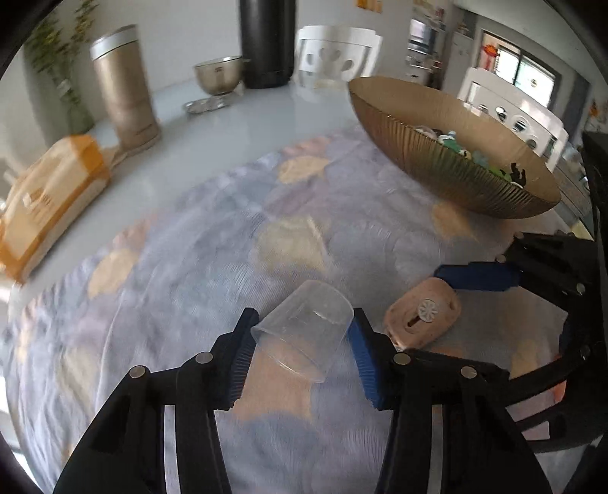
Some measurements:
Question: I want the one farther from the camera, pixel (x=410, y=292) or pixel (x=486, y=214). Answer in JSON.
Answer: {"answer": "pixel (x=486, y=214)"}

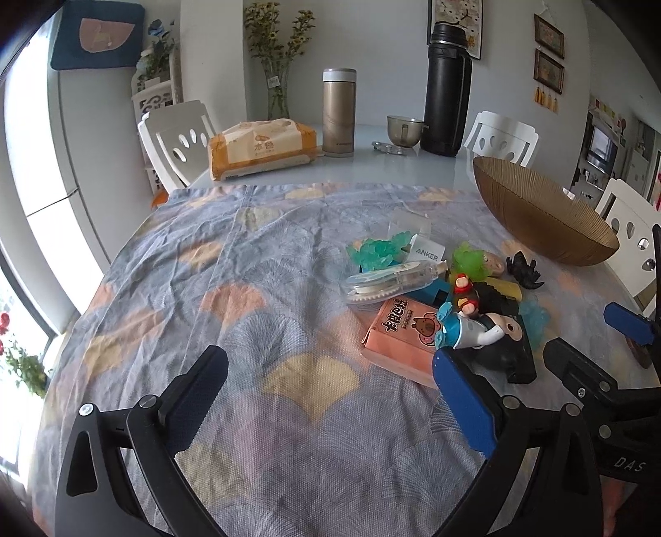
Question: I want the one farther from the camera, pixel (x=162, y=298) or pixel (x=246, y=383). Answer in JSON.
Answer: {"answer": "pixel (x=162, y=298)"}

